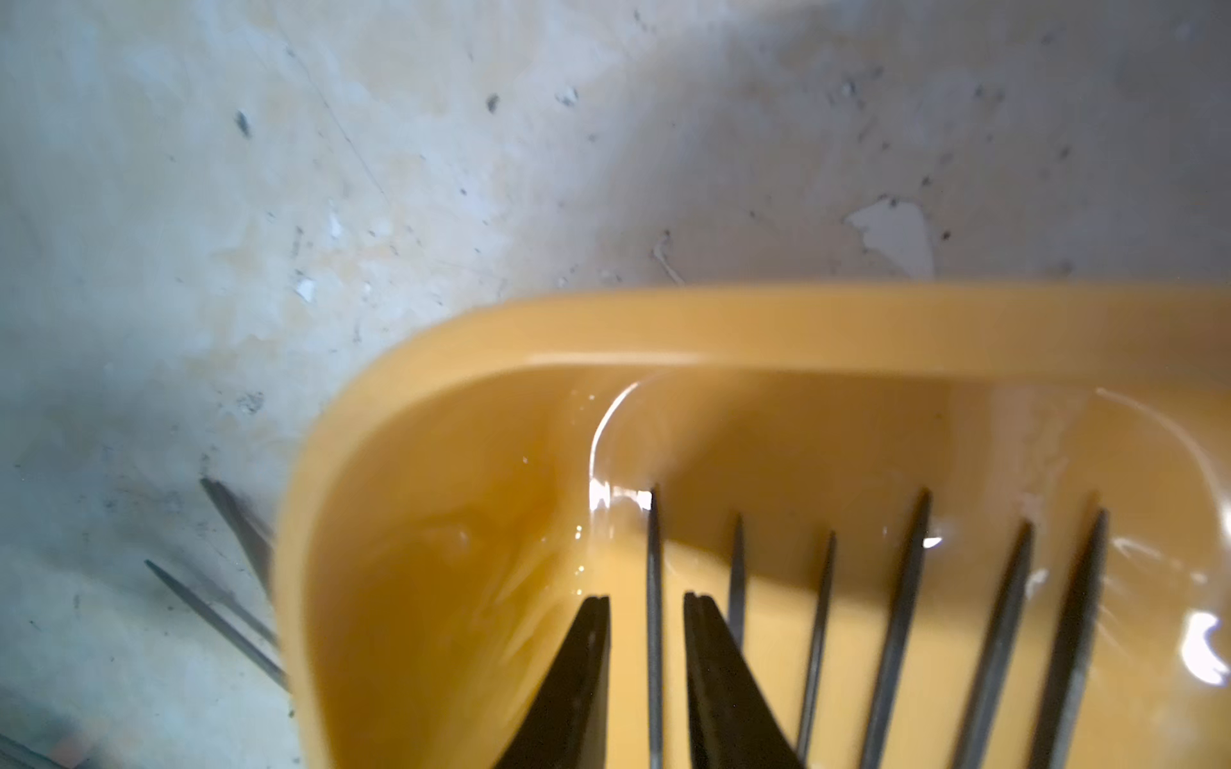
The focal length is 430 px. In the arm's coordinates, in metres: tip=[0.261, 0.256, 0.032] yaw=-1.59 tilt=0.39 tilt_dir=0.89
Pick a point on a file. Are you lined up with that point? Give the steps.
File: pixel (654, 546)
Going straight down, the gripper lands at: (635, 621)
Error right in the picture ~ -0.001 m
Error up in the picture ~ 0.005 m
Picture right, in the arm's axes = (cos(yaw), sin(yaw)) = (cos(-1.59), sin(-1.59)) = (-0.019, -1.000)
Picture up, in the arm's axes = (-sin(yaw), cos(yaw)) = (1.000, -0.019)
Move = error right * picture right + error up * picture up = -0.001 * (-0.019, -1.000) + 0.005 * (1.000, -0.019) = (0.005, 0.001) m
Target = tip + move = (0.261, 0.256) + (0.005, 0.001) = (0.266, 0.257) m
Length of the move = sqrt(0.005**2 + 0.001**2) = 0.005 m
Lined up (within 0.02 m)? 0.005 < 0.02, so yes
